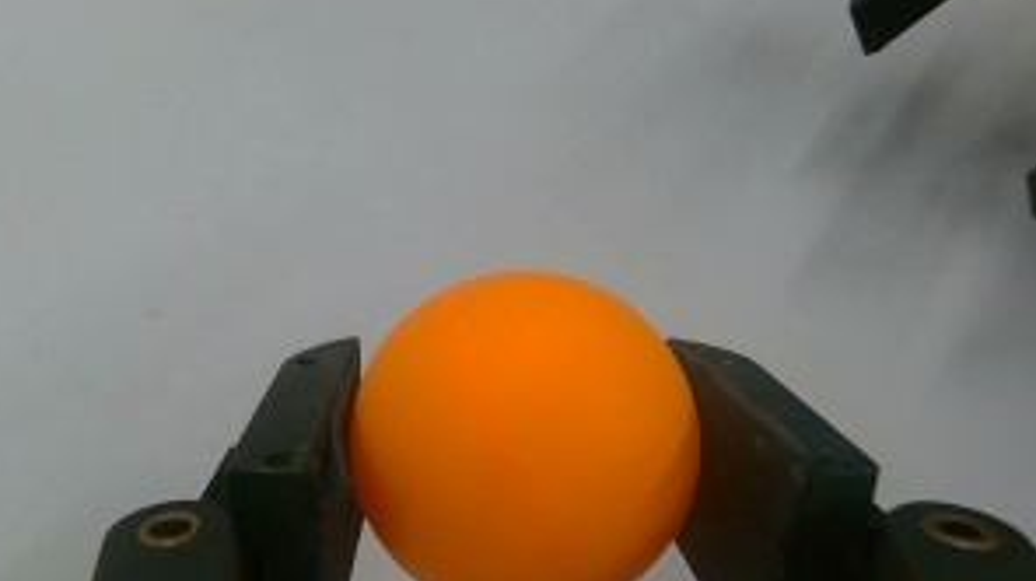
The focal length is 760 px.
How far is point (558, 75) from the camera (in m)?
0.268
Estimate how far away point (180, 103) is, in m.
0.244
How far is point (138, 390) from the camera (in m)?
0.189
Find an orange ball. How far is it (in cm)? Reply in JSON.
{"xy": [523, 414], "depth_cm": 8.3}
